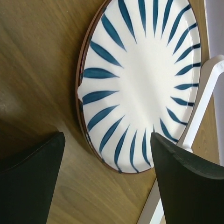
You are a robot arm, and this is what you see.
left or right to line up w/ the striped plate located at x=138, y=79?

right

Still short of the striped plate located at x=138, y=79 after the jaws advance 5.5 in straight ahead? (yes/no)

no

